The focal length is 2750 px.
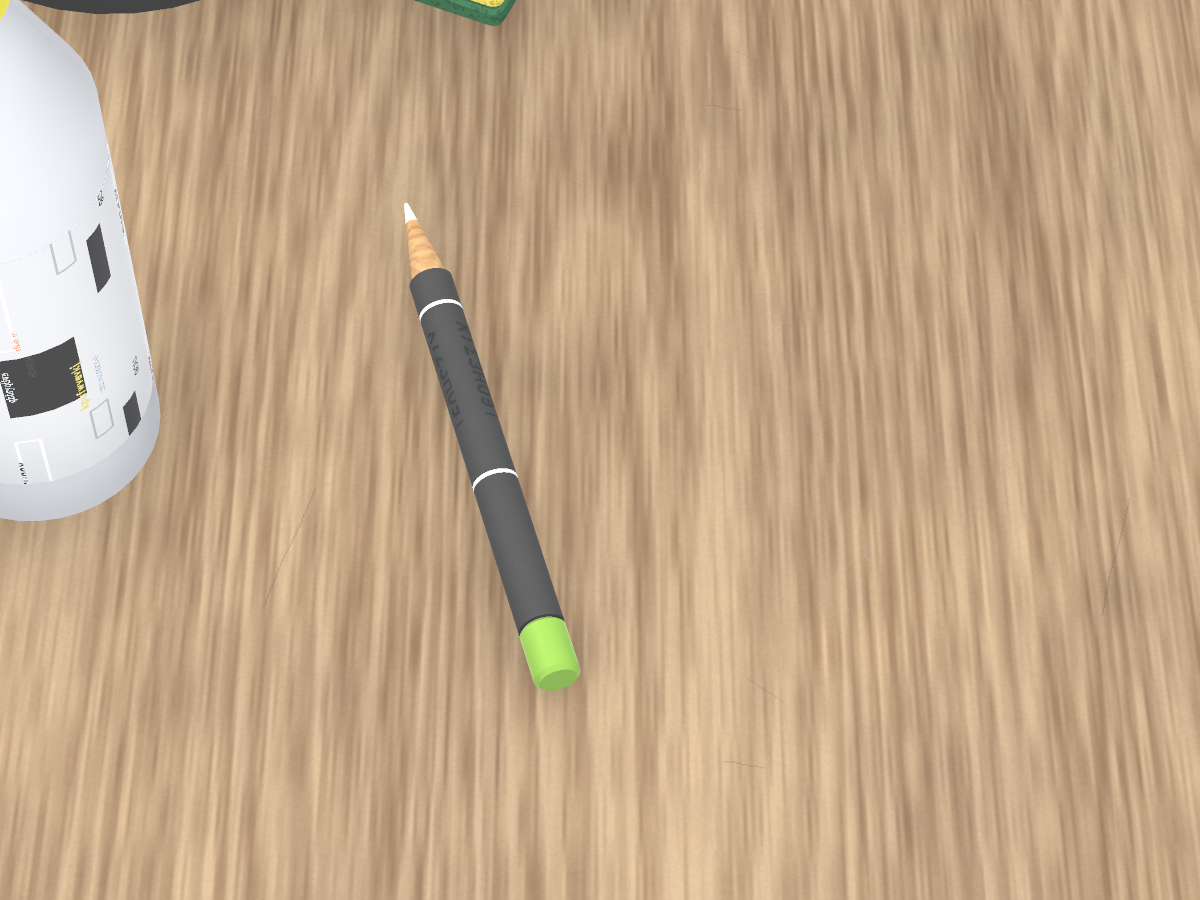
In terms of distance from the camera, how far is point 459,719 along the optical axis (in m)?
0.584

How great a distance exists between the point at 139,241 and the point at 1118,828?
266 millimetres

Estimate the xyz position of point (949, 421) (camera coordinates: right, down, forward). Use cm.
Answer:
(8.0, -0.7, 63.0)

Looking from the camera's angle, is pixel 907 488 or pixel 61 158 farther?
pixel 907 488

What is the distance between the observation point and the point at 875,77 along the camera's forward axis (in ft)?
2.260

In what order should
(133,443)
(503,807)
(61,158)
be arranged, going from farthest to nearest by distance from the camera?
(133,443) → (503,807) → (61,158)

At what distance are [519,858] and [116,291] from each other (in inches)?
5.68

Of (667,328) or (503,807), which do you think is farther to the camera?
(667,328)

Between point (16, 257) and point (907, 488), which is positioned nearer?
point (16, 257)

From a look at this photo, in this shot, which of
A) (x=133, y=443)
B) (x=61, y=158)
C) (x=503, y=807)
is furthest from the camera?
(x=133, y=443)

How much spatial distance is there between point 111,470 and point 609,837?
5.47 inches

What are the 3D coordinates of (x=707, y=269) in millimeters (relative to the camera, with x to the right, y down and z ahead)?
(26, -43, 653)

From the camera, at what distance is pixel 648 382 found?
63.4 centimetres

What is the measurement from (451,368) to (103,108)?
12.4 cm

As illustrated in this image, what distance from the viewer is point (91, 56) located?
688 millimetres

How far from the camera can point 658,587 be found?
0.603 m

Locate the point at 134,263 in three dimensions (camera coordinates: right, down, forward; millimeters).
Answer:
(-110, -44, 652)

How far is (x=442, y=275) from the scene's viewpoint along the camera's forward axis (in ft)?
2.095

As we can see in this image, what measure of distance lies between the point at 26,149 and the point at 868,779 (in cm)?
21.6

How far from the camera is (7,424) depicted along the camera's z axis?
579 mm

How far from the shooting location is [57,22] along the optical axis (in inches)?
27.34

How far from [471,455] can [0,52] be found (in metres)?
0.150

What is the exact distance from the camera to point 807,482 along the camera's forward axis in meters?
0.620
